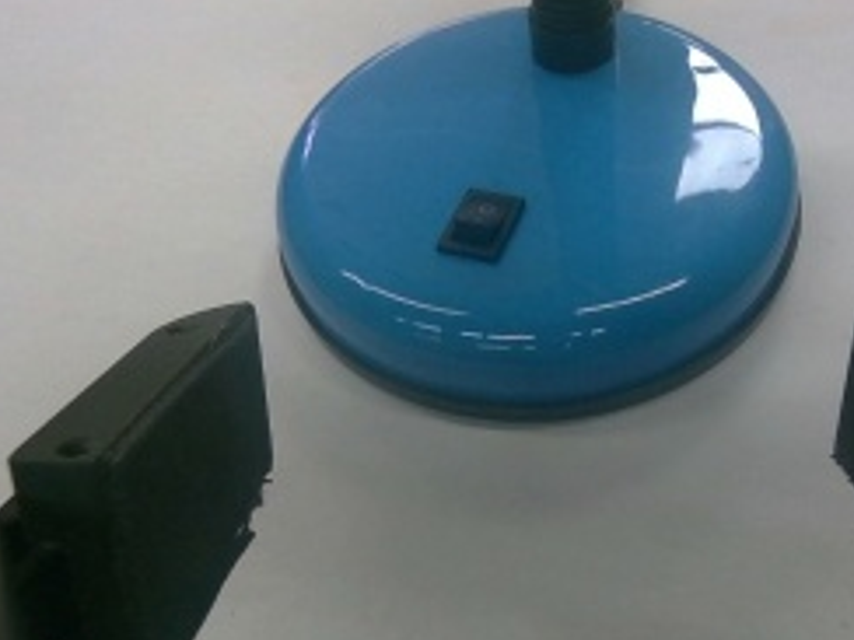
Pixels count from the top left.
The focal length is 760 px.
| grip width for the black rocker switch | 14 mm |
| the blue lamp depth from viewpoint | 179 mm |
| measured distance the black rocker switch near column 484, row 222 to the blue lamp near column 540, row 229 | 14 mm |
